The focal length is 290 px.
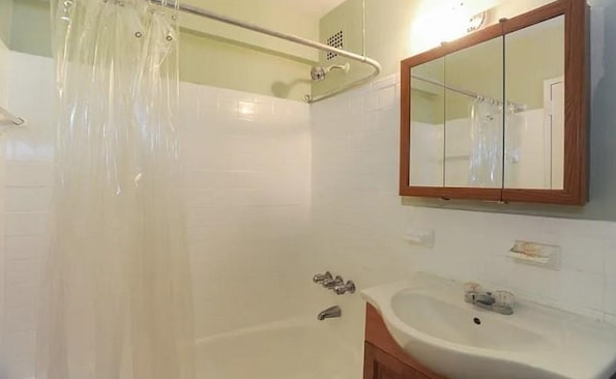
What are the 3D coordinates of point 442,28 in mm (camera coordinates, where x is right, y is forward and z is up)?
(540, 1131, 645)

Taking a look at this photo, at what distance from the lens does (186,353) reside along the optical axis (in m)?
1.02

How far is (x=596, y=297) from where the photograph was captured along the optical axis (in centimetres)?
78

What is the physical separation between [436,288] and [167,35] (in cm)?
132

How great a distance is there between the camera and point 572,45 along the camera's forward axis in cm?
77

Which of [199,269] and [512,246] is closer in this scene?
[512,246]

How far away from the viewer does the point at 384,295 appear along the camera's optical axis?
989mm

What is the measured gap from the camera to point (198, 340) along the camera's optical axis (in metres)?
1.51

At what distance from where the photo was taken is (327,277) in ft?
5.32

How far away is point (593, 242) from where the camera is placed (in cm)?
78

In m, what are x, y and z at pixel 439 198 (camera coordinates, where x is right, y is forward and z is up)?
(0.51, 1.12, -0.03)

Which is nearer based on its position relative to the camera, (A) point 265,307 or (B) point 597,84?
(B) point 597,84

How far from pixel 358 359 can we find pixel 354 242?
0.58 metres

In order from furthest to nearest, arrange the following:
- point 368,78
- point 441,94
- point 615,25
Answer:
point 368,78 > point 441,94 > point 615,25

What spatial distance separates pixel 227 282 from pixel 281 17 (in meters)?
1.58

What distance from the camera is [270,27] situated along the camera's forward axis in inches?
66.6

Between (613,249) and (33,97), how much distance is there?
2.08 m

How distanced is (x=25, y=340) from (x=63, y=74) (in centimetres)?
114

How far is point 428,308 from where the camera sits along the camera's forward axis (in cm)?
101

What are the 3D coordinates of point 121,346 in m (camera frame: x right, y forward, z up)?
(-0.58, 0.91, -0.49)

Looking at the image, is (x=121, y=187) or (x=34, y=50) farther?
(x=34, y=50)

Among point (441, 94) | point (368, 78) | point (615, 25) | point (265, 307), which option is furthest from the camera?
point (265, 307)

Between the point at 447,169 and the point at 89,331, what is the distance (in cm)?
132
